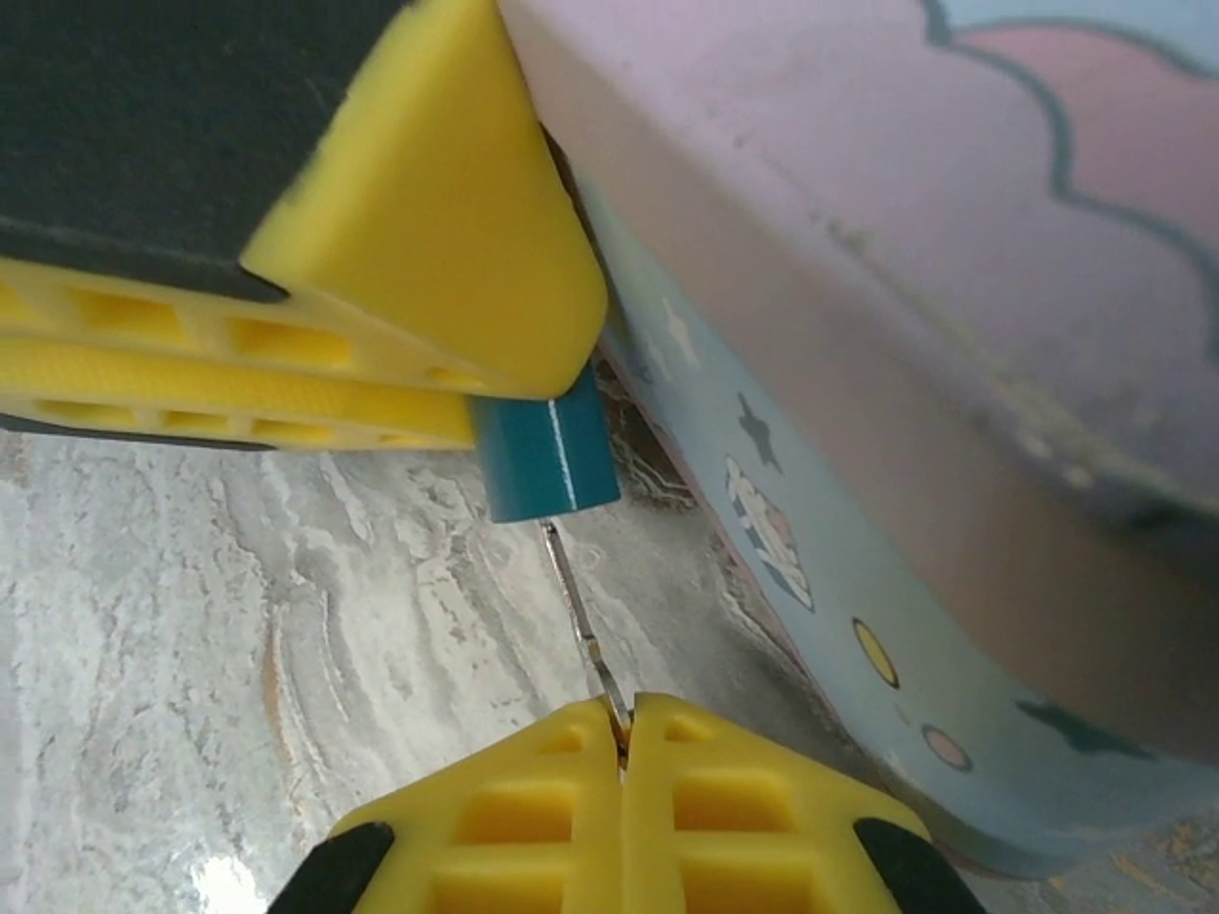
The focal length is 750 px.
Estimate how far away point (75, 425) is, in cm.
9.4
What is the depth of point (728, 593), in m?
0.122
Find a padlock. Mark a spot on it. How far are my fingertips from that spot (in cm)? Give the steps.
Where the fingertips would meet: at (620, 739), depth: about 9.3 cm
Padlock: at (549, 454), depth: about 8.7 cm
Forward = object depth - fingertip depth = 8.7 - 9.3 = -0.6 cm
Right of the fingertips: about -0.8 cm
Down from the fingertips: about -3.6 cm
Total distance = sqrt(forward^2 + right^2 + down^2) = sqrt((-0.6)^2 + (-0.8)^2 + (-3.6)^2) = 3.7 cm
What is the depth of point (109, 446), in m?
0.162
